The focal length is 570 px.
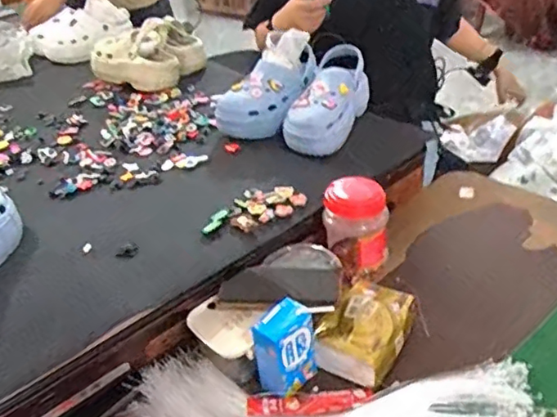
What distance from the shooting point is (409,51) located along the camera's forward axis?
1.31 meters

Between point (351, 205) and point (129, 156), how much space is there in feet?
1.52

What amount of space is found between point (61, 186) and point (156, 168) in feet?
0.55

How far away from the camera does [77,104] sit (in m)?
1.30

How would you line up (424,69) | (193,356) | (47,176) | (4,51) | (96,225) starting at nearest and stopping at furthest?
1. (193,356)
2. (96,225)
3. (47,176)
4. (424,69)
5. (4,51)

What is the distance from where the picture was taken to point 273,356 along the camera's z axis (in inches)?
26.16

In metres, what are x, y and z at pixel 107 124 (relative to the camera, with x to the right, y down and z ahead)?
(-0.356, -0.174, 1.162)

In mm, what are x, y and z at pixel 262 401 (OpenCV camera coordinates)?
(-19, 231, 683)

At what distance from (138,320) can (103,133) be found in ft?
1.74

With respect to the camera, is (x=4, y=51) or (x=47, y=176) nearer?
(x=47, y=176)

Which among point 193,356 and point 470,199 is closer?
point 193,356

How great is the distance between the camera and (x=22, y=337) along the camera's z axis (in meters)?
0.66

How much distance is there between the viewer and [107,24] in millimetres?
1527

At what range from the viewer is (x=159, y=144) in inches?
42.89

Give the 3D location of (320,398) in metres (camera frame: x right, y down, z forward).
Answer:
(0.050, 0.228, 0.685)

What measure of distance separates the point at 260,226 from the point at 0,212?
380 millimetres

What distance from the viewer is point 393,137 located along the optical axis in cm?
107.4

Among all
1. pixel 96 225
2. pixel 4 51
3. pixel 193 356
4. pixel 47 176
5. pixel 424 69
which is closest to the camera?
pixel 193 356

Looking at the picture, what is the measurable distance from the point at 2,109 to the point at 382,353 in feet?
3.40

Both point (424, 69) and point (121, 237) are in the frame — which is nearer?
point (121, 237)

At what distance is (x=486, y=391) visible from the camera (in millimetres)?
670

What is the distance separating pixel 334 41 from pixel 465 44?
1.724ft

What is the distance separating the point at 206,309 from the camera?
30.36 inches
